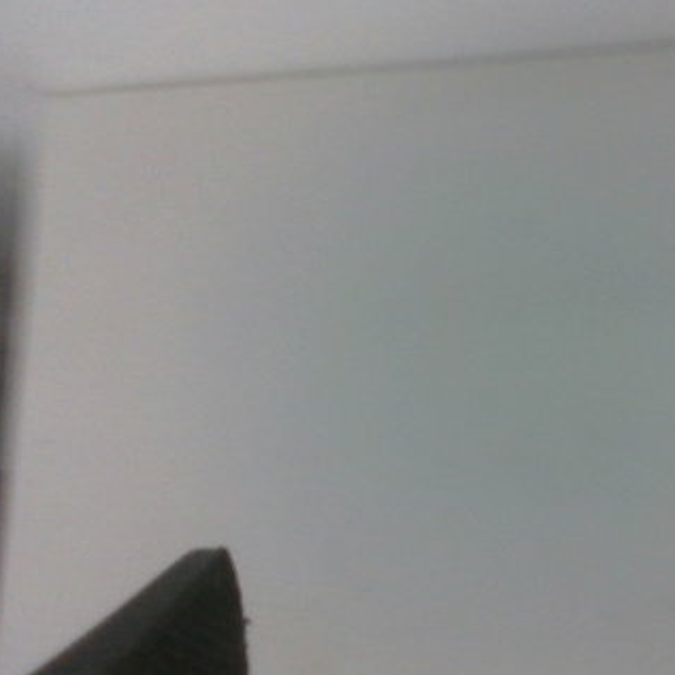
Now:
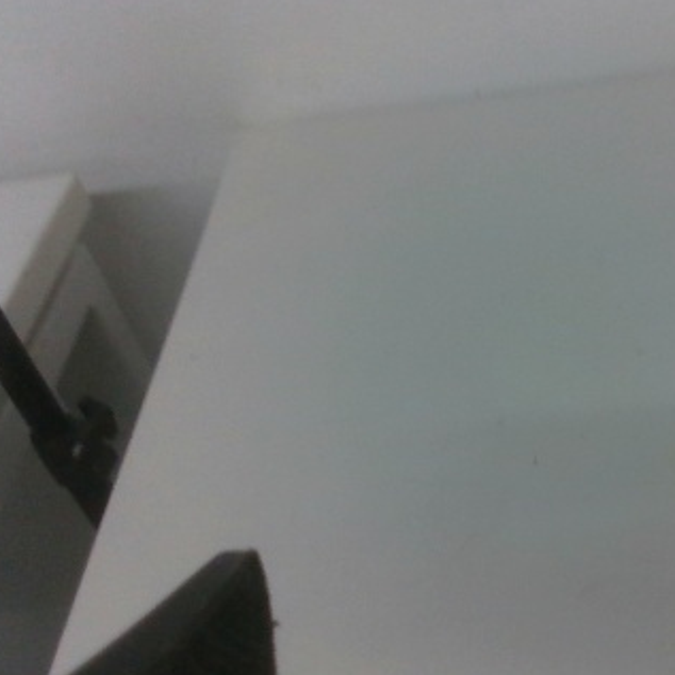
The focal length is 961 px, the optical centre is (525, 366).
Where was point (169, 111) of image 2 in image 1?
out of view
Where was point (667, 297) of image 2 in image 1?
[494, 415]
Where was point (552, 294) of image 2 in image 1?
[391, 403]
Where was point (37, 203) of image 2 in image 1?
out of view
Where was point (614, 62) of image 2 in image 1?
[458, 57]
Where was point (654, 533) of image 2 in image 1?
out of view
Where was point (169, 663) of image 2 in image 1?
on the gripper
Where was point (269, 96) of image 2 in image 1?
[84, 81]
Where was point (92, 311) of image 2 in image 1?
out of view
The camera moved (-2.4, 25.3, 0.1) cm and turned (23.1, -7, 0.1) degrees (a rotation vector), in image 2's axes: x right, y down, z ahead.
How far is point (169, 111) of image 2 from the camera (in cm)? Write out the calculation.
In image 1: out of view, so can't triangulate
Depth ≈ 63.4 cm
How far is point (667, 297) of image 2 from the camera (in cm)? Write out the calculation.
In image 1: (494, 415)
Lens distortion: small
Corrected for the turn = (494, 415) rotated by (-23.1, 7, -0.1) degrees = (617, 837)
Shift in y = 837 - 297 = 540 px
Pixels from centre = 837 - 366 = 471 px
Depth = (focal length · move down - pixels from centre · move ahead) / shift = (961 · 25.3 - 471 · 0.1) / 540 = (24313.3 - 47.1) / 540 = 24266.2 / 540 = 44.9 cm
